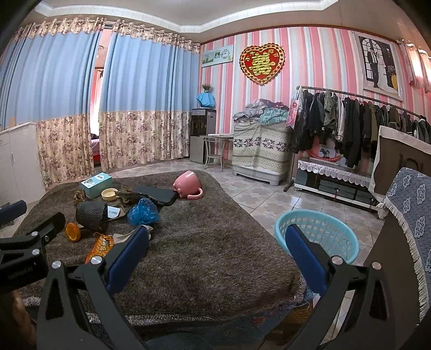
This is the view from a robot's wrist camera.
> Is the wrapper @ (101, 246) less than 0.5 m from the camera? Yes or no?
Yes.
> Is the light blue basket @ (317, 234) less than 0.6 m from the camera? Yes or no?
Yes.
> Is the point at (116, 86) less than 1.1 m from the camera? Yes or no?
No.
> Is the point at (340, 149) less than 0.87 m from the camera? Yes or no?
No.
> Is the point at (103, 80) less than 1 m from the camera? Yes or no?
No.
